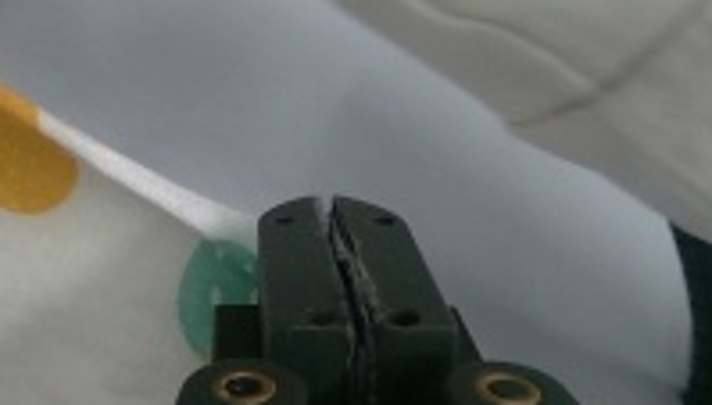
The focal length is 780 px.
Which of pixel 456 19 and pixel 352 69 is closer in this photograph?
pixel 456 19

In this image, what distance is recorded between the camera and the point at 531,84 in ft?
0.471

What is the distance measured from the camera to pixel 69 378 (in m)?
0.142

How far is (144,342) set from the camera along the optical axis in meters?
0.154

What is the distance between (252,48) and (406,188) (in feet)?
0.194

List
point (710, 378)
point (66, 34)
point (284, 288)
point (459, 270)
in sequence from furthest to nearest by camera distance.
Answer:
point (710, 378), point (459, 270), point (66, 34), point (284, 288)

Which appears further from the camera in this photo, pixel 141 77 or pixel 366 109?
pixel 366 109

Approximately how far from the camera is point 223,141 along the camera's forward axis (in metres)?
0.196

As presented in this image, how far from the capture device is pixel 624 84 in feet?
0.450

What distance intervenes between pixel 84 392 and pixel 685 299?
0.213m

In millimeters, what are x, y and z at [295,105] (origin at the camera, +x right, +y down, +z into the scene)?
(-18, -27, 218)

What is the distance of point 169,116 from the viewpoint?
190 mm

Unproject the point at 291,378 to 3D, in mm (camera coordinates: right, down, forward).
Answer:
(-6, 17, 74)

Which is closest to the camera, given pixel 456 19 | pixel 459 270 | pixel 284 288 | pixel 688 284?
pixel 284 288

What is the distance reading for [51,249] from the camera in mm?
152

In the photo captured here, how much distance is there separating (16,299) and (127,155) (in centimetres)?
4.6

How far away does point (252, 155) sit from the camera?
0.199 metres

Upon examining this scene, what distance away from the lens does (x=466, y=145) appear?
25.3cm

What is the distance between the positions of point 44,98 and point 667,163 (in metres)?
0.129

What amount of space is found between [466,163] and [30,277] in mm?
144

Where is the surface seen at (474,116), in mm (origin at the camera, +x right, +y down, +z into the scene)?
(38, -28, 263)
